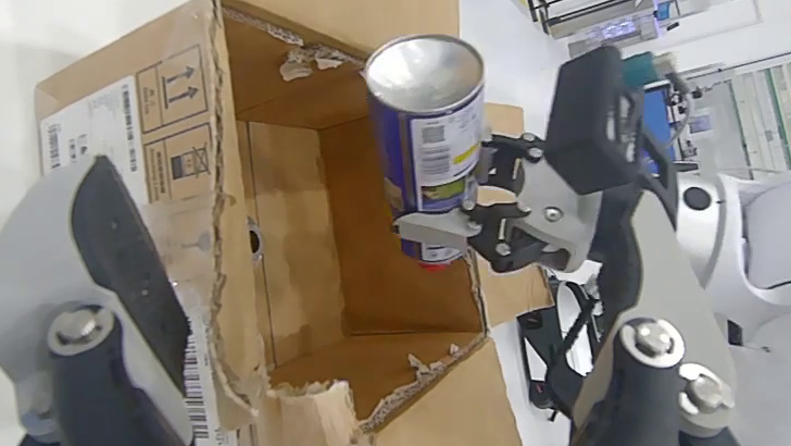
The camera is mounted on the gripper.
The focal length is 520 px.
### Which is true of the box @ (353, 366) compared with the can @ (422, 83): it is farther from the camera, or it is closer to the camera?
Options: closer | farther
farther

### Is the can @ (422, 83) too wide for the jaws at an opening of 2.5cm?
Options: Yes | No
Yes

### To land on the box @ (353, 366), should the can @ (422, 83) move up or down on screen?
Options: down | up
down

